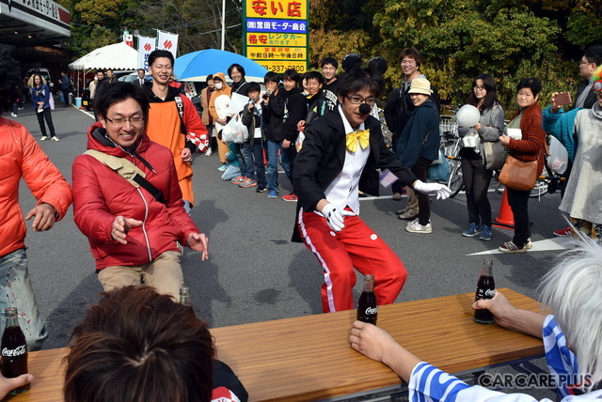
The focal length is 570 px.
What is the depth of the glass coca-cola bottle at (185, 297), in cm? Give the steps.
Opposite edges: (185, 286), (185, 305)
True size ≈ 7.2 cm
Size in the image = 305 - 286 = 19 px
Distance = focal length × true size / size in the image = 570 × 7.2 / 19 = 216.0 cm
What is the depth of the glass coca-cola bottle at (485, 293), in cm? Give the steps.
Opposite edges: (487, 259), (482, 324)
True size ≈ 31.7 cm
Size in the image = √((487 - 482)² + (324 - 259)²) = 65 px
Distance = focal length × true size / size in the image = 570 × 31.7 / 65 = 278.0 cm
